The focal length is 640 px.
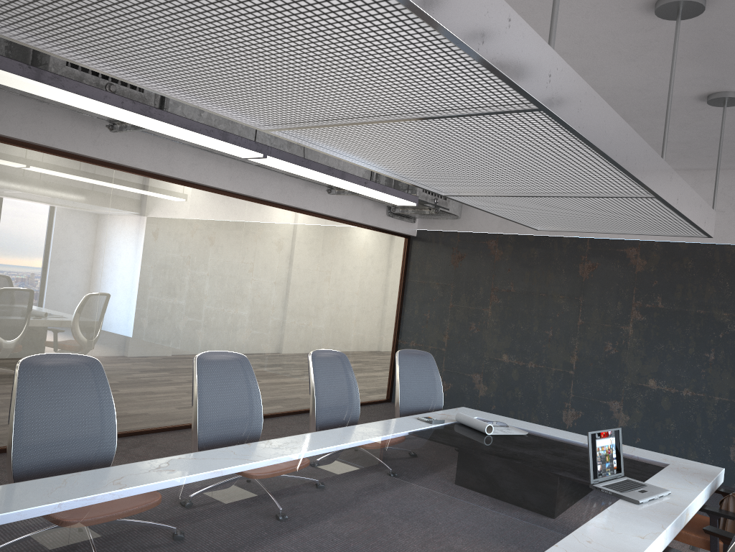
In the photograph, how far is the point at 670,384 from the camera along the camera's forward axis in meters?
7.08

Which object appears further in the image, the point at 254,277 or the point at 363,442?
the point at 254,277

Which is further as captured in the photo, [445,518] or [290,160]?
[290,160]

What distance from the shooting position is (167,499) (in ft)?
7.98

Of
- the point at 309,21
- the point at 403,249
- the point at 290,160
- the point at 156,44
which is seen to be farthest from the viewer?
the point at 403,249

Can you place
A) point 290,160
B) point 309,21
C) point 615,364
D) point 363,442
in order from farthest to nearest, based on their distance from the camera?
point 615,364 > point 290,160 > point 363,442 > point 309,21

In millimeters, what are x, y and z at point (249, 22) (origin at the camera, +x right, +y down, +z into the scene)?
(-320, -685, 1723)

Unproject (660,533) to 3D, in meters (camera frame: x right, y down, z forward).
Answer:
(1.24, 1.09, 2.69)

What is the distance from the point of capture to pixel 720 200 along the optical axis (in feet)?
22.7

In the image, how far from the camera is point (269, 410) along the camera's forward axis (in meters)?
7.35

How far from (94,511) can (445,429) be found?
2.54 meters

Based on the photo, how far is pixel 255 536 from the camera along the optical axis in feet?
7.17

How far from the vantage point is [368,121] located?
2538 mm

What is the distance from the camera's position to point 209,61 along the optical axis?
209 centimetres

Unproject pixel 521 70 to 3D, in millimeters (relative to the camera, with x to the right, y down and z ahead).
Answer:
(463, -619, 1916)

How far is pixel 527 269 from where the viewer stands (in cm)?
820

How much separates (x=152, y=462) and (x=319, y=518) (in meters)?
0.89

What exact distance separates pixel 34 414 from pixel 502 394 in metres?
6.45

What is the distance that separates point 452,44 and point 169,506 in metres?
1.88

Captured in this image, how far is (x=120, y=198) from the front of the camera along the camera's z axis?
565 centimetres

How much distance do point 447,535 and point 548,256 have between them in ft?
20.0

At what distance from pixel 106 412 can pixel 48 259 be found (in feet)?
8.85

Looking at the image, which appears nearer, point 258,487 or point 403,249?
point 258,487
